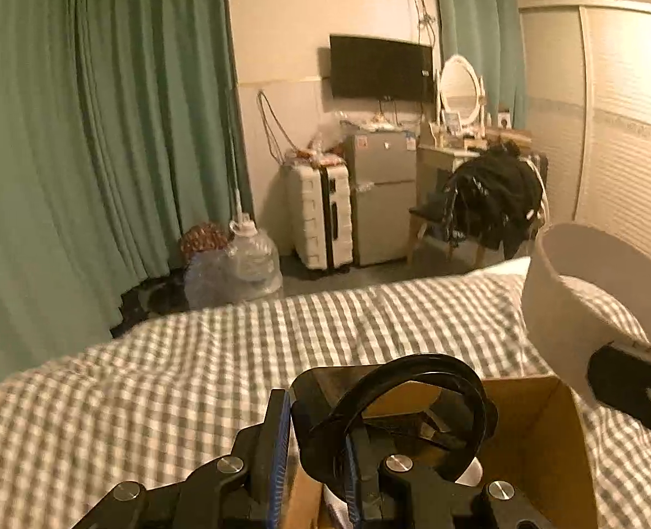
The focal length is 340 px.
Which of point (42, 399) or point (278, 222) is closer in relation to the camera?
point (42, 399)

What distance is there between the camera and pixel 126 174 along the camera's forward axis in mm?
1757

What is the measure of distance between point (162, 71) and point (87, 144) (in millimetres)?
614

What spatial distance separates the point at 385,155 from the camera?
71.20 inches

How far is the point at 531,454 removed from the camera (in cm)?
24.2

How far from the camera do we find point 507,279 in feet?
1.661

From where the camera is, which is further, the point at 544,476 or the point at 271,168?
the point at 271,168

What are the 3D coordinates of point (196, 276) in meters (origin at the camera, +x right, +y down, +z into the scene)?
(-0.664, 0.049, 1.668)

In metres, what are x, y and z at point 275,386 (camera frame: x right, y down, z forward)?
(-0.054, 0.129, 0.340)

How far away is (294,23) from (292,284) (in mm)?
1616

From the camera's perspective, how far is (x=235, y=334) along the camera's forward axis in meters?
0.434

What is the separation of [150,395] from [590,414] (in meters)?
0.471

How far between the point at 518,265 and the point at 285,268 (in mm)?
1503

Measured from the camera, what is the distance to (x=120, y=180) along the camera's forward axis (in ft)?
5.728

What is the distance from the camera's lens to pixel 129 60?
4.978 ft

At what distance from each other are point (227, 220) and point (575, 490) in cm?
219.7

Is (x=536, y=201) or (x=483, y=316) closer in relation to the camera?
(x=483, y=316)

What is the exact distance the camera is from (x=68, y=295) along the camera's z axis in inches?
41.92

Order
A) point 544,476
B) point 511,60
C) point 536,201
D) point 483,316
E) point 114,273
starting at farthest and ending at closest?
point 511,60, point 114,273, point 536,201, point 483,316, point 544,476

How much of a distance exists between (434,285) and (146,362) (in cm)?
41.7

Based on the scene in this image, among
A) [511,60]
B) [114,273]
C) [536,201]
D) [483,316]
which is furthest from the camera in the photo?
[511,60]

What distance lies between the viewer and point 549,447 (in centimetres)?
21.6

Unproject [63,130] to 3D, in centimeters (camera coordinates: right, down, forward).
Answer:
(-126.8, -73.2, 121.3)
